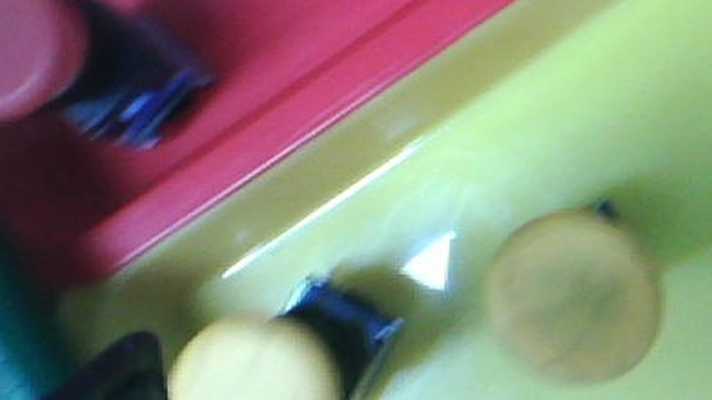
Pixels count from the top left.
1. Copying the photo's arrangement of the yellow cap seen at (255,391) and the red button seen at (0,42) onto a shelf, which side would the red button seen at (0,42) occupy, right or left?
left
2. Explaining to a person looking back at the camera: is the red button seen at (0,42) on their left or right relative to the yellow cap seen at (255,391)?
right
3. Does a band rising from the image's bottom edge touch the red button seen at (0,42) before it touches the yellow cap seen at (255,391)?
no
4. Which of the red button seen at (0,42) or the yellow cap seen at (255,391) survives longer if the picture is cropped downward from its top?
the yellow cap
